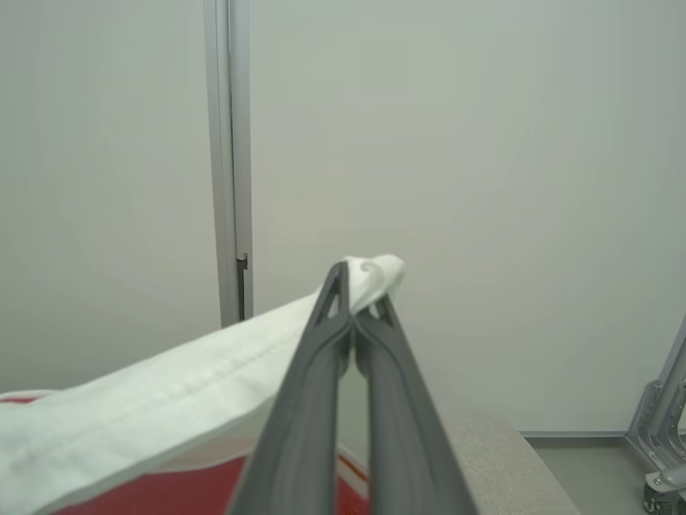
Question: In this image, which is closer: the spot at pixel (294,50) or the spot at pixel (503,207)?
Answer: The spot at pixel (294,50)

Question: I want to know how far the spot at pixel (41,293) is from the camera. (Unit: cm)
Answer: 68.8 centimetres

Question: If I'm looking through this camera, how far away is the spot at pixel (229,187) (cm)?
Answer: 64.8 centimetres

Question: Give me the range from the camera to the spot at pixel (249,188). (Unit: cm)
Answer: 64.7 centimetres

